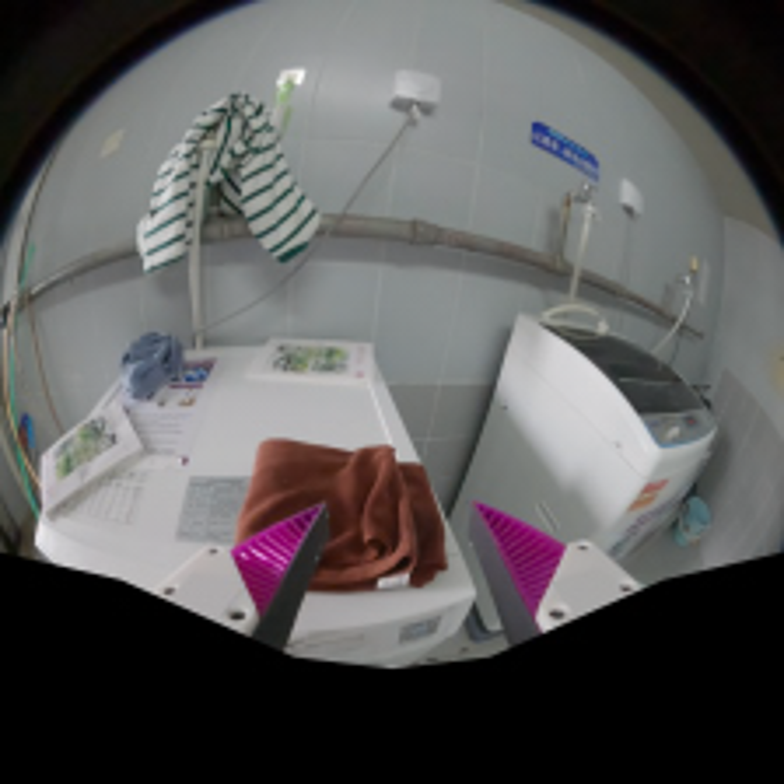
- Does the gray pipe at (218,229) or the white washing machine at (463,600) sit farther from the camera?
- The gray pipe.
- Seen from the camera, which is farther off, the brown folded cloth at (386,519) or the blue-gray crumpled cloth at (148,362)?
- The blue-gray crumpled cloth.
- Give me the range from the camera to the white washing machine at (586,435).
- About 17.9 inches.
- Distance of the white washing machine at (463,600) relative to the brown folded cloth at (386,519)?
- About 4.2 inches.
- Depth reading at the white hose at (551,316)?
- About 27.7 inches.
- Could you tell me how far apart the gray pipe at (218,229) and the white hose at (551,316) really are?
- About 31.1 inches.
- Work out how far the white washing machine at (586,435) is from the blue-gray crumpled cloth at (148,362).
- About 32.4 inches.
